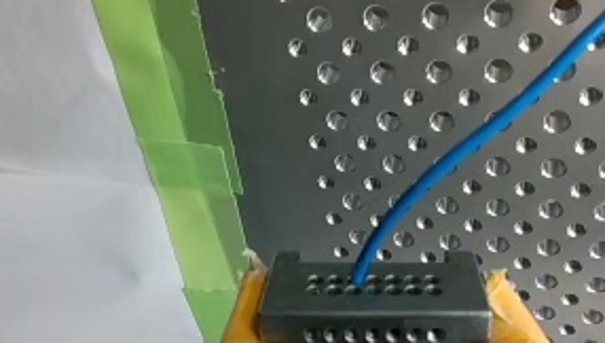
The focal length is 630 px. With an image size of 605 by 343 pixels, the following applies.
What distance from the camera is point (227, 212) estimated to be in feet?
0.971

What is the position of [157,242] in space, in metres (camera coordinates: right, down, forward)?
(-0.072, 0.036, 0.324)

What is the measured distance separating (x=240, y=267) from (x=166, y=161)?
0.218 feet

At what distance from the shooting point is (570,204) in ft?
0.781

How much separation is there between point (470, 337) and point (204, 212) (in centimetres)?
21.6

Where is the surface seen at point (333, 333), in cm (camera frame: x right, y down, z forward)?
(0.5, 2.6, 9.9)

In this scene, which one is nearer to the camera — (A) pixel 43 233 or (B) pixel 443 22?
(B) pixel 443 22

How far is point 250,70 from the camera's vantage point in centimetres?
24.5

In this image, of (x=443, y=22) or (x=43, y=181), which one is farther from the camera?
(x=43, y=181)

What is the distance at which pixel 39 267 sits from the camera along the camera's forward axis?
371mm

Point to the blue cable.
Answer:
(504,117)

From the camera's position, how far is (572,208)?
239 mm

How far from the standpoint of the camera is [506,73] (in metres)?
0.216

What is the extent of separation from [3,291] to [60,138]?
0.147m

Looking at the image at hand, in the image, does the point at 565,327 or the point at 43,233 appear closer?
the point at 565,327

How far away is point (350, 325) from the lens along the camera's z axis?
98 millimetres

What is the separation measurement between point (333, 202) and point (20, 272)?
21.0 centimetres

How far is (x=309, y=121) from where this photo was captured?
0.251 meters
